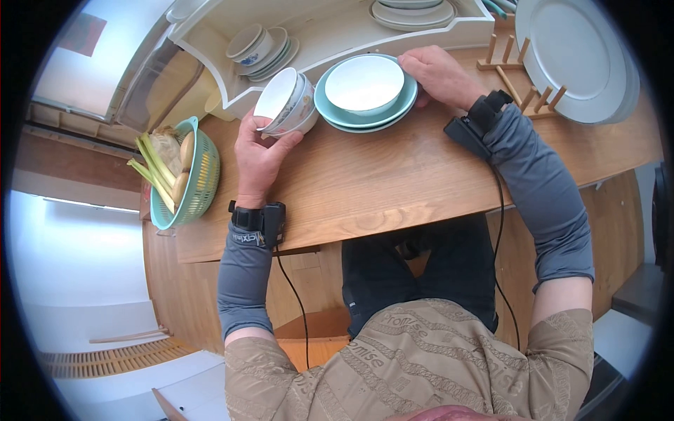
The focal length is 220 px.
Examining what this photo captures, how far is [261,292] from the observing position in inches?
14.26

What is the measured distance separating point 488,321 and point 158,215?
36.08 inches

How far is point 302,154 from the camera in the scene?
0.360 m

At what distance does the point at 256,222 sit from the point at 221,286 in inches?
5.41

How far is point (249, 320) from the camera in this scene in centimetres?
30.9

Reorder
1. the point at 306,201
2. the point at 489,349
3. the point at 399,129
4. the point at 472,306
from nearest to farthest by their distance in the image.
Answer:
the point at 489,349 → the point at 399,129 → the point at 306,201 → the point at 472,306

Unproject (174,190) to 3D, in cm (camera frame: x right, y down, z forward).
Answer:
(-34.9, -5.6, 35.0)

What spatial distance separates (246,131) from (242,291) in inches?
10.36

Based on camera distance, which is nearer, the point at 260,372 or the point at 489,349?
the point at 489,349

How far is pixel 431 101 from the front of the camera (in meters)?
0.280

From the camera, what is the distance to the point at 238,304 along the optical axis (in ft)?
1.083

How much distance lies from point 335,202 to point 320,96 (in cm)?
16.2

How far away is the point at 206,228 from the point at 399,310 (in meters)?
0.483

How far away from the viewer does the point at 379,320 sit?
1.357 ft

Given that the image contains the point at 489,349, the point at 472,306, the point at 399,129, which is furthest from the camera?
the point at 472,306

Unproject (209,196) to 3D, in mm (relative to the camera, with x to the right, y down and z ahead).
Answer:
(-286, -45, 403)

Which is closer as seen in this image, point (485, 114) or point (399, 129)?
point (485, 114)

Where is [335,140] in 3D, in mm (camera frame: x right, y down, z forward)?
(-10, -127, 341)

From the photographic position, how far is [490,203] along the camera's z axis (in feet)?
0.825

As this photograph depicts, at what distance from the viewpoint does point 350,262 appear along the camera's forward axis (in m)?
0.573

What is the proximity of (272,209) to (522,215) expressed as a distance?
1.213ft

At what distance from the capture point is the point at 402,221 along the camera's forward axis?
294 mm

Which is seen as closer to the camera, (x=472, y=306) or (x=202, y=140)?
(x=202, y=140)
